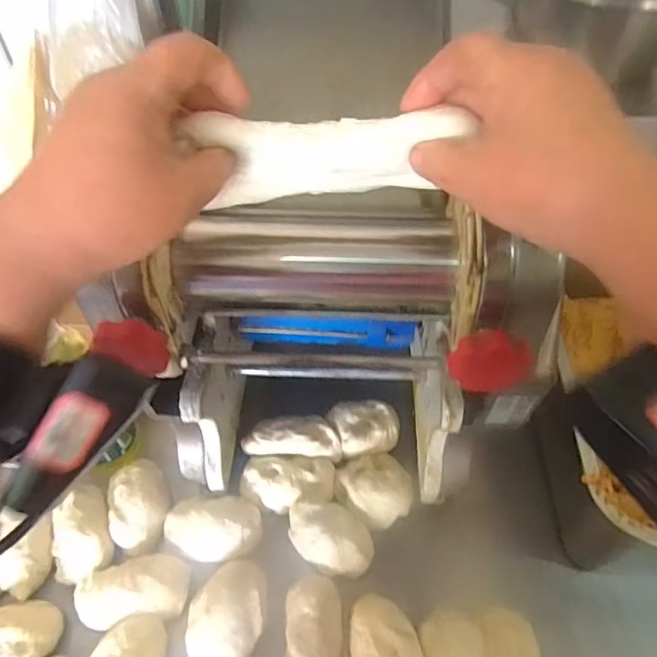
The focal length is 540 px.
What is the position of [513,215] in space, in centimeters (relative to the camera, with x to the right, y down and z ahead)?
(7.4, -4.5, 21.8)

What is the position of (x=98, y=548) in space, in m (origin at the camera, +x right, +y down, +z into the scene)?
(-0.220, 0.211, 0.520)

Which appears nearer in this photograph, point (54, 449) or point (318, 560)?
point (54, 449)

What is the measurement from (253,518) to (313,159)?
379 millimetres

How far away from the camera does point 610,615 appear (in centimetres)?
49.3

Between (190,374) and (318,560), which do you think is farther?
(318,560)

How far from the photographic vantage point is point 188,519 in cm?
52.2

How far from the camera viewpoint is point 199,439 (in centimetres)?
51.9

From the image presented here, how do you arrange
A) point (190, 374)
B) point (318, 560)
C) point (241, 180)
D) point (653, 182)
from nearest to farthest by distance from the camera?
point (653, 182) < point (241, 180) < point (190, 374) < point (318, 560)

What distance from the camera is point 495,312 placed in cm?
31.3

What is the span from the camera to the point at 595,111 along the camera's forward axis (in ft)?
0.668

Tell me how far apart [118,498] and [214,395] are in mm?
164

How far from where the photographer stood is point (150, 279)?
316mm

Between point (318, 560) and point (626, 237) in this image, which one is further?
point (318, 560)

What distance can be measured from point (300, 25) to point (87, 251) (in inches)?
12.73

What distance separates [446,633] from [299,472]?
0.650 ft

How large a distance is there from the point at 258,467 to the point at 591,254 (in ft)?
1.423

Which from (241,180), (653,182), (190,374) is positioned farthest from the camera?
(190,374)

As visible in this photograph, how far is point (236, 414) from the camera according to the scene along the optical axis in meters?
0.585

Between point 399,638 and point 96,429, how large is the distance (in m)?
0.355

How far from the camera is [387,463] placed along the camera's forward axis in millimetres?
575

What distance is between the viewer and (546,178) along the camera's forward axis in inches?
8.22

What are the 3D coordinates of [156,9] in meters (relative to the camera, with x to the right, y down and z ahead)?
(-0.144, -0.267, 0.455)
